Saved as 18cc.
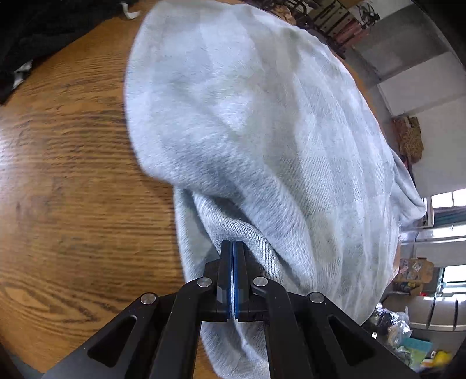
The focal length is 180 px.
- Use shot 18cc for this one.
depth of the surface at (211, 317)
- Roughly 6.6 cm.
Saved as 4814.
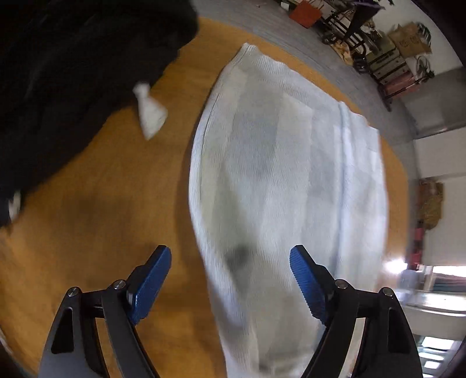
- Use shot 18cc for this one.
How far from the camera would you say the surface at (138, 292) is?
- It's about 11.4 cm away.
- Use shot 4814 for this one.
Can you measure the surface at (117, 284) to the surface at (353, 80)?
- The distance is about 226.3 cm.
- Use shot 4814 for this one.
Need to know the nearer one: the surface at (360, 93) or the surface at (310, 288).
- It looks like the surface at (310, 288) is nearer.
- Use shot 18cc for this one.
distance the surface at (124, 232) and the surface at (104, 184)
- Somewhere around 4.4 cm.
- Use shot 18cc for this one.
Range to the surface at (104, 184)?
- Around 12.0 cm.
